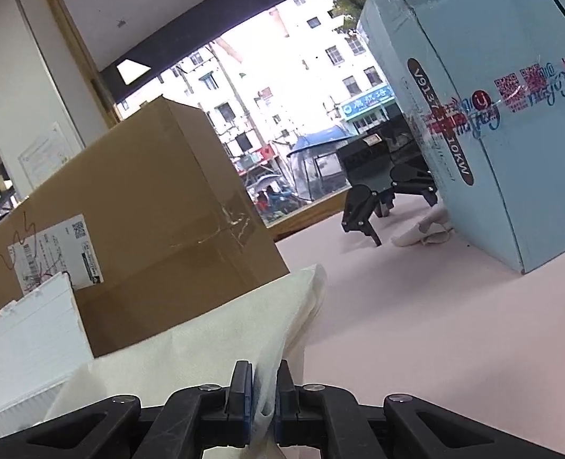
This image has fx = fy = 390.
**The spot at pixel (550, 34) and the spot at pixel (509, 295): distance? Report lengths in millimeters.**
approximately 232 mm

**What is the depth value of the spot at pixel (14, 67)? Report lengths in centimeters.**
approximately 156.7 cm

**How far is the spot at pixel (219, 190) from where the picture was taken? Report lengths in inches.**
approximately 14.8 in

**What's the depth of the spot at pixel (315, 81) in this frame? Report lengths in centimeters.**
approximately 377.9 cm

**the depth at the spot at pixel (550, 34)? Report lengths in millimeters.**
approximately 255 mm

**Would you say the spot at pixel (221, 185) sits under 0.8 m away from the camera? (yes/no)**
yes

